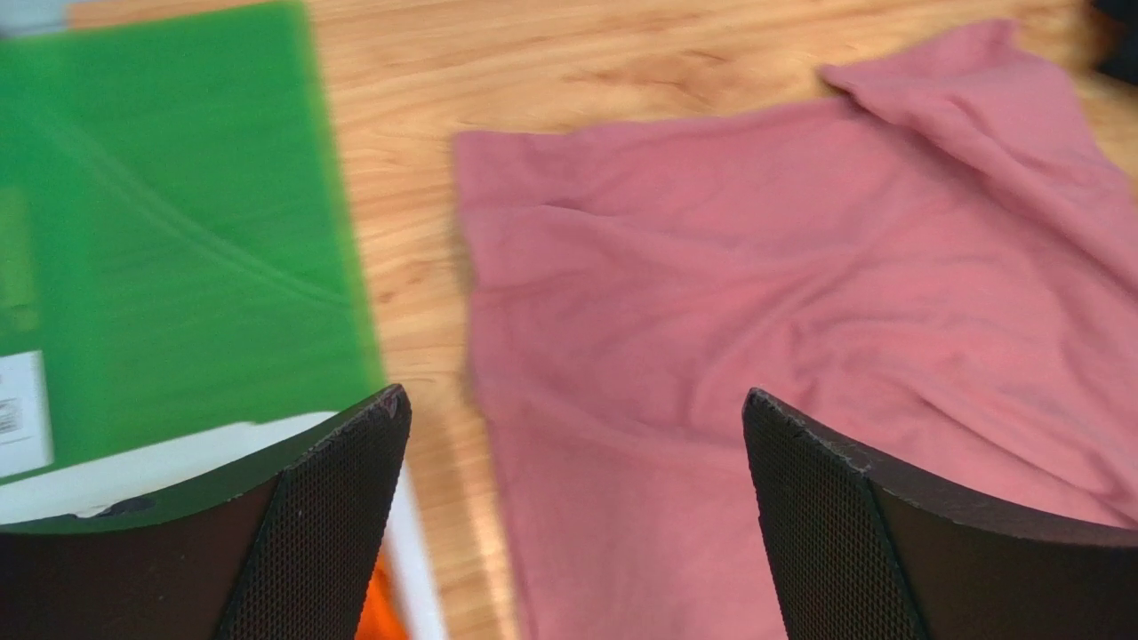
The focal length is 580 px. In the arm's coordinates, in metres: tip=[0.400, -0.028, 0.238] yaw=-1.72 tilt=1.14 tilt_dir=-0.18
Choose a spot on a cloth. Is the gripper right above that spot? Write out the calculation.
Cloth: pixel (855, 252)
Going straight down, the gripper lands at: (553, 446)
Gap right in the picture ≈ 0.210 m
Gap up in the picture ≈ 0.137 m
Picture right, in the arm's axes = (cos(yaw), sin(yaw)) = (cos(-1.72), sin(-1.72)) = (-0.149, -0.989)
Picture up, in the arm's axes = (-sin(yaw), cos(yaw)) = (0.989, -0.149)
Move = gap right × picture right + gap up × picture up = 0.210 × (-0.149, -0.989) + 0.137 × (0.989, -0.149) = (0.104, -0.228) m
New position = tip + move = (0.400, -0.028) + (0.104, -0.228) = (0.504, -0.256) m
Distance to move = √(0.104² + (-0.228)²) = 0.251 m
Lined up (within 0.02 m)? 0.251 ≥ 0.02, so no
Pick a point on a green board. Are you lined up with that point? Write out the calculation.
Green board: pixel (183, 299)
Going straight down, the gripper lands at: (553, 446)
Gap right in the picture ≈ -0.241 m
Gap up in the picture ≈ 0.089 m
Picture right, in the arm's axes = (cos(yaw), sin(yaw)) = (cos(-1.72), sin(-1.72)) = (-0.149, -0.989)
Picture up, in the arm's axes = (-sin(yaw), cos(yaw)) = (0.989, -0.149)
Move = gap right × picture right + gap up × picture up = -0.241 × (-0.149, -0.989) + 0.089 × (0.989, -0.149) = (0.124, 0.225) m
New position = tip + move = (0.400, -0.028) + (0.124, 0.225) = (0.524, 0.197) m
Distance to move = √(0.124² + 0.225²) = 0.257 m
Lined up (within 0.02 m)? 0.257 ≥ 0.02, so no
